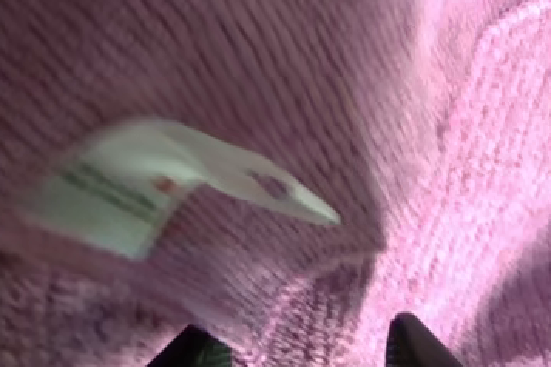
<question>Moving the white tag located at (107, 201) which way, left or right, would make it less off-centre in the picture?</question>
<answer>right</answer>
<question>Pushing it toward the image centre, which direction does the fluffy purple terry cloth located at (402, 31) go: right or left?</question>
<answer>left</answer>
